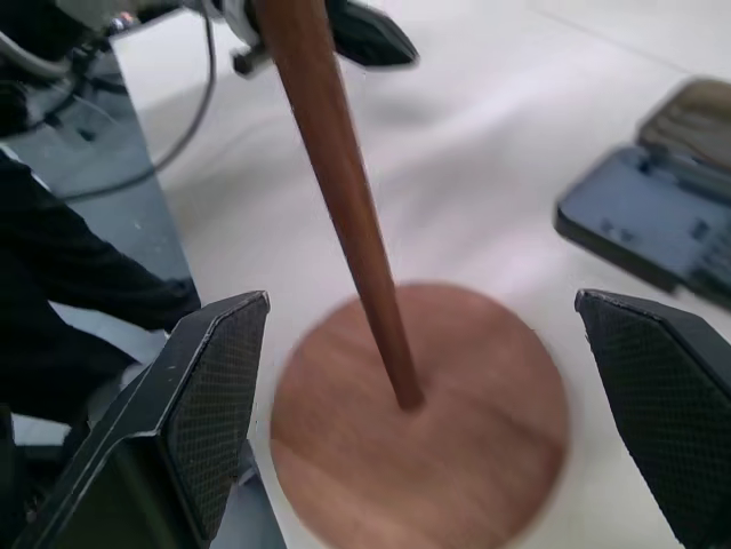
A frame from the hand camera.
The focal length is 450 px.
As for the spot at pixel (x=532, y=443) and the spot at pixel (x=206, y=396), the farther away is the spot at pixel (x=532, y=443).
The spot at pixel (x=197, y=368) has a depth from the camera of 2.6 inches.
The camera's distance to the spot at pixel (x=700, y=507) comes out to 2.5 inches.
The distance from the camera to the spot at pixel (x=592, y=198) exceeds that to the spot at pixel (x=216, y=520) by 7.4 inches.
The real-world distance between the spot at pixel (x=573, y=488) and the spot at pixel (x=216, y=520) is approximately 6.9 inches.
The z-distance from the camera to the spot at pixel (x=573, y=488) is 7.6 inches.
